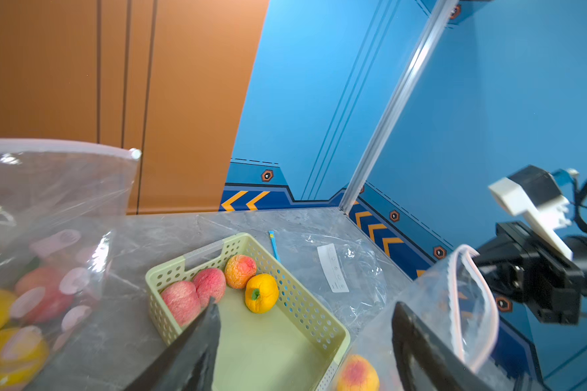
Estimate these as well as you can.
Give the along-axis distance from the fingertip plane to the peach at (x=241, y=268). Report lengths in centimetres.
Approximately 26.8 centimetres.
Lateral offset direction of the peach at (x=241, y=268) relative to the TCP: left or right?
Left.
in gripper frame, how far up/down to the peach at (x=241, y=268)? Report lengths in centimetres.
Down: 24.9 centimetres.
